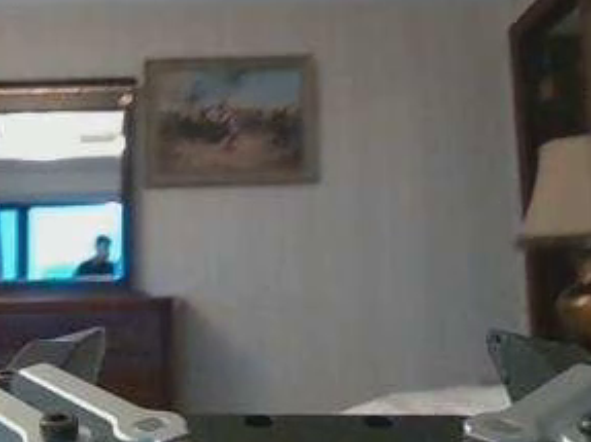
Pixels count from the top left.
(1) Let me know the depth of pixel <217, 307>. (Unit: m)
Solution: Around 3.620 meters.
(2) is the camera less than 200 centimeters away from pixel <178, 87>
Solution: No.
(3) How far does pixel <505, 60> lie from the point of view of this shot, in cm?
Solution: Around 381.8 centimeters.
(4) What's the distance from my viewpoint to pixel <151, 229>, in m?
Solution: Around 3.639 meters.
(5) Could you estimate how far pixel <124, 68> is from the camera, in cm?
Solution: Around 370.2 centimeters.
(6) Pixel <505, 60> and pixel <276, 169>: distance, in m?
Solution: Around 1.204 meters.
